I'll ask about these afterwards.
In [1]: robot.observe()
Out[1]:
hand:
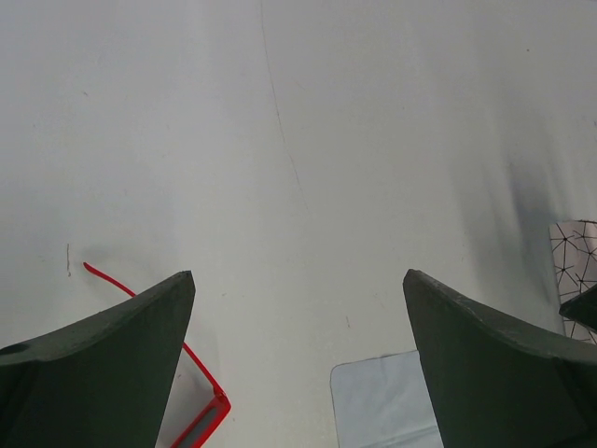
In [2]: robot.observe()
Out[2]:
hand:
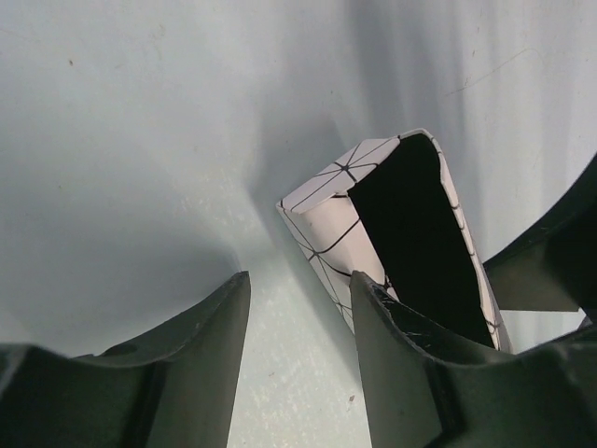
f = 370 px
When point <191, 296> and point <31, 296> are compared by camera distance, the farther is point <191, 296>.
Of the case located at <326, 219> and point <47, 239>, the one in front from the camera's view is point <47, 239>.
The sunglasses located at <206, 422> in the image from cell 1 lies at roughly 10.2 inches from the camera.
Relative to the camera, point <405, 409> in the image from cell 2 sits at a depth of 2.8 inches.
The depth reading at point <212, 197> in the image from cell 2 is 5.4 inches.
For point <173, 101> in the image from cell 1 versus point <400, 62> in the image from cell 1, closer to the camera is point <173, 101> in the image from cell 1.
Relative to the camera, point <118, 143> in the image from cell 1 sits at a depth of 12.2 inches.
